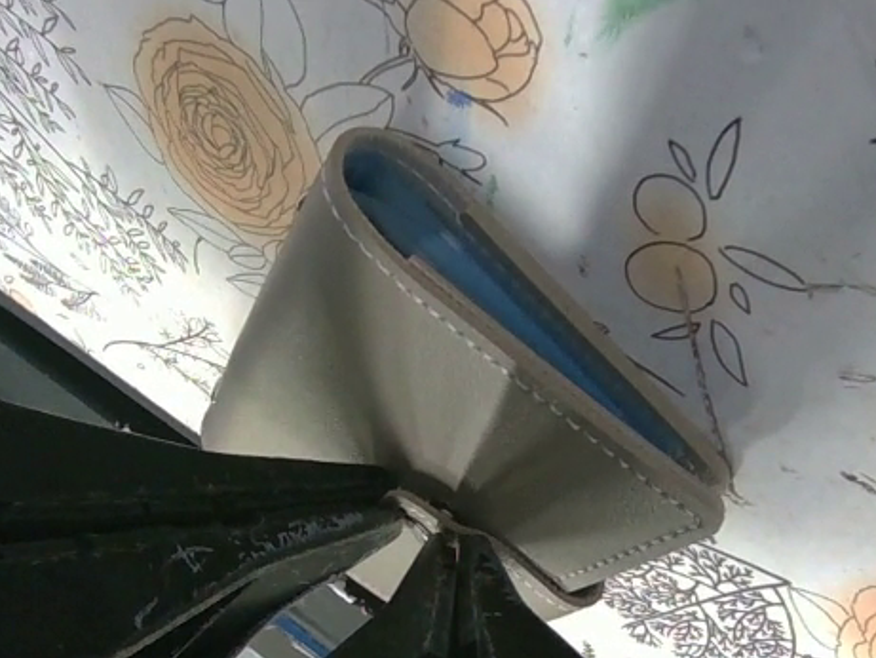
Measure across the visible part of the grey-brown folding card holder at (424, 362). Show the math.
True size ~ 7.8 cm
Edges: (268, 276), (723, 459)
Apparent size = sqrt((723 - 268)**2 + (459 - 276)**2) = 490 px
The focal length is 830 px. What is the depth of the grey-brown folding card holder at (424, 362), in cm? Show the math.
Depth = focal length * true size / apparent size = 830 * 7.8 / 490 = 13.2 cm
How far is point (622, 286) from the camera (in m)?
0.113
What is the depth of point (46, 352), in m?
0.258
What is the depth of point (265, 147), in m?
0.135
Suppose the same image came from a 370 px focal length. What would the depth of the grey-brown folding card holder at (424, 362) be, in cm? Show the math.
Depth = focal length * true size / apparent size = 370 * 7.8 / 490 = 5.9 cm
